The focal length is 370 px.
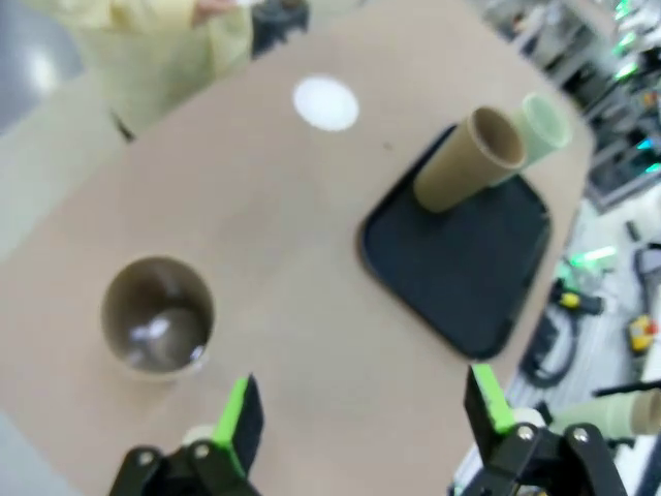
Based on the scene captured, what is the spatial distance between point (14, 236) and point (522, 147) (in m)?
1.62

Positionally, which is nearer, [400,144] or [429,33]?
[400,144]

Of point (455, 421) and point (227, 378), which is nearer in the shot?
point (227, 378)

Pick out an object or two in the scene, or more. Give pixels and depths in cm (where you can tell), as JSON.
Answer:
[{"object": "mint cup", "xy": [542, 123]}, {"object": "tray brown cup", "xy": [470, 159], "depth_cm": 39.8}, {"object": "bench", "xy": [290, 238], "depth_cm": 45.1}, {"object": "bare coaster", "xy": [325, 103], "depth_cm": 53.2}, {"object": "black tray", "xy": [465, 280], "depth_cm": 50.6}]

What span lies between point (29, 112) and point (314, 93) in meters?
1.60

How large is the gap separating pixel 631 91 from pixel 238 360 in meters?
2.26

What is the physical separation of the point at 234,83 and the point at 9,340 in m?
0.46

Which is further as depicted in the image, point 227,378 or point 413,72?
point 413,72

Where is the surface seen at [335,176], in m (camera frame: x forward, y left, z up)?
(0.496, -0.007, 0.103)

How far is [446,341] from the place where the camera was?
47.0 centimetres

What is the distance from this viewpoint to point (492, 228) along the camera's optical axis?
553mm

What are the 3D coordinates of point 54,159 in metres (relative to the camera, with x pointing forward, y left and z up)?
(1.246, 1.153, 0.393)

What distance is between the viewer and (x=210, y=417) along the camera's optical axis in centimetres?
36.1

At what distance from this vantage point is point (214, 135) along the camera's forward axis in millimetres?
463

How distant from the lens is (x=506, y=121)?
1.347 feet

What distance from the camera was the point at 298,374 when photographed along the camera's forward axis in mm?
405

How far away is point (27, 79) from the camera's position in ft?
4.22

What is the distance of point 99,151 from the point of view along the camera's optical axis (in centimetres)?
131.8
